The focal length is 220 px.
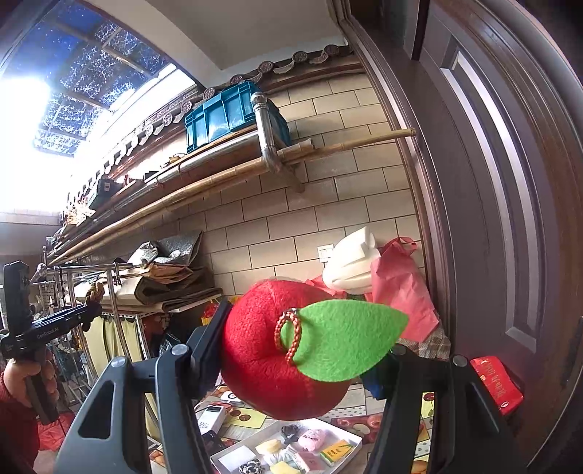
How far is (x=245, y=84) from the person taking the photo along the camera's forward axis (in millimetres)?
735

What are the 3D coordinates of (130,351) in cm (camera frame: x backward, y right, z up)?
(-97.9, -94.5, -62.2)

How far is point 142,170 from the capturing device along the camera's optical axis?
1563 millimetres

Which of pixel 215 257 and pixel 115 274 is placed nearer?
pixel 115 274

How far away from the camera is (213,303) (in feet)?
3.590

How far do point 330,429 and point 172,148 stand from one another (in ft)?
6.245

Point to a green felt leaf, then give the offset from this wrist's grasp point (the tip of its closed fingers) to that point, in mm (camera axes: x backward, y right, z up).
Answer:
(339, 339), offset (60, 16, 6)

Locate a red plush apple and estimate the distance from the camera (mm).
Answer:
(255, 343), 80 mm

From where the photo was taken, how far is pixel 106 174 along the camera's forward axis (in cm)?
153.3

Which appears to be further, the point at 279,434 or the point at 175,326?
the point at 175,326

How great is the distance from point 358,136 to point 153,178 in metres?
1.097

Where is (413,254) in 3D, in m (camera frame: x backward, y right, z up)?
(-0.969, 0.597, -0.037)

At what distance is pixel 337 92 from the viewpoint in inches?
44.44

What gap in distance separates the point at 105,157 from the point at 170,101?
1203 millimetres

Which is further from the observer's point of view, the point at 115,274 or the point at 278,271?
the point at 278,271

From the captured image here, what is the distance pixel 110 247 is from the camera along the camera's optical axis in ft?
5.535

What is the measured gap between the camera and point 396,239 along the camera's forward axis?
0.990 metres

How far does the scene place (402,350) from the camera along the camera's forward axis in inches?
2.94
